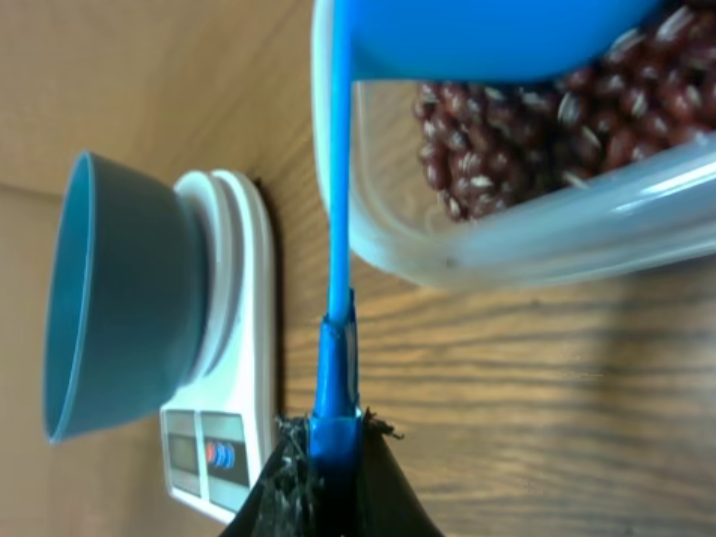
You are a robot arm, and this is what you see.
Operator: Depth estimate for point (109, 436), please. (in inches) Roughly is fine. Number only.
Robot: 22
Operator: Estimate depth: point (294, 92). (in inches) Roughly is fine. Number only.
Robot: 12
Operator: For this photo, is point (29, 467) or point (593, 158) closer to the camera?
Robot: point (593, 158)
Operator: How much is the distance from point (266, 507) to point (593, 158)? (in inches) Roughly is fine. Number only.
Robot: 3
